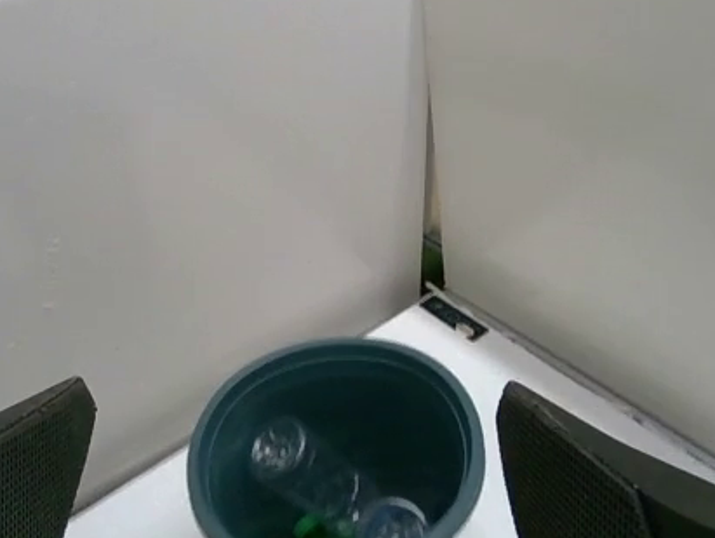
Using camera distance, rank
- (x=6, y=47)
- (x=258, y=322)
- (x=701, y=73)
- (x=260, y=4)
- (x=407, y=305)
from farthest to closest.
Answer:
(x=407, y=305)
(x=258, y=322)
(x=260, y=4)
(x=701, y=73)
(x=6, y=47)

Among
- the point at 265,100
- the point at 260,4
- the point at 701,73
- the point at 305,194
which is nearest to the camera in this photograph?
the point at 701,73

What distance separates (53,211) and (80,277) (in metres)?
0.081

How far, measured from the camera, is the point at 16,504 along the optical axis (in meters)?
0.108

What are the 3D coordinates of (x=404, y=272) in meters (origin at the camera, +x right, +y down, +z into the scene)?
(0.069, 0.006, 1.026)

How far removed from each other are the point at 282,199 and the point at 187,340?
0.205 m

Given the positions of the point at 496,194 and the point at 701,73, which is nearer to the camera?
the point at 701,73

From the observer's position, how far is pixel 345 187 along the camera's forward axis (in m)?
0.861

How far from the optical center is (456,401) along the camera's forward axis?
0.543 meters

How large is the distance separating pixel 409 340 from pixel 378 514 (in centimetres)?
44.0

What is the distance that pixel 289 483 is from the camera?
0.587 meters

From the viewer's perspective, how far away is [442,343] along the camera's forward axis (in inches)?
37.04

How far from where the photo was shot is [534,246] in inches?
33.23

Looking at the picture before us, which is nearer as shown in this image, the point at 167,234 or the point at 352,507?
the point at 352,507

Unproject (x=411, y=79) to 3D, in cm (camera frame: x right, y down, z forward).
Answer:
(6.4, -22.7, 84.4)

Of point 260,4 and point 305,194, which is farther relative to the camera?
point 305,194

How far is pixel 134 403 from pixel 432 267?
18.97 inches

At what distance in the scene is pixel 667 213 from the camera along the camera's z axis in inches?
26.44

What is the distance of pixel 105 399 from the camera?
2.549 ft

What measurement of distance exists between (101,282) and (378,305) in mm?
441

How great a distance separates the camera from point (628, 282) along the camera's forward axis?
0.752 m

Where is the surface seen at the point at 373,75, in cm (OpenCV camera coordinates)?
(1.7, -22.1, 80.4)

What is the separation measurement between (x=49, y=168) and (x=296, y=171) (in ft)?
0.925
